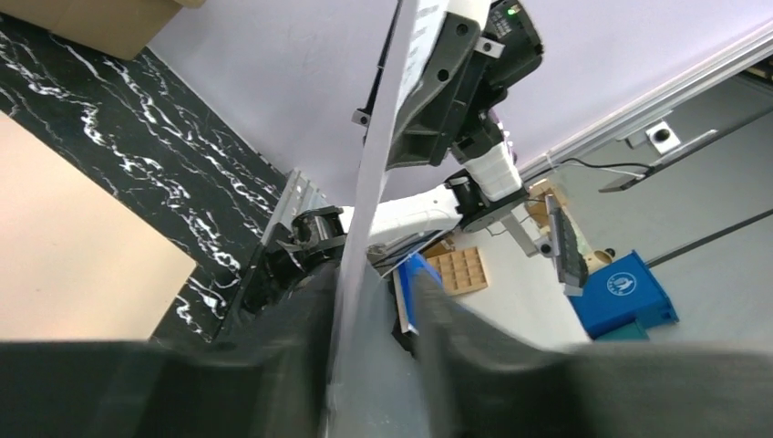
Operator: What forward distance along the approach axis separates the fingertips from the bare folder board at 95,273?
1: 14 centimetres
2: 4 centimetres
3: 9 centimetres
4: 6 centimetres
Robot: 1
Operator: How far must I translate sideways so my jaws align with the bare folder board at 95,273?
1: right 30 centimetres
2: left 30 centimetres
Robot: 2
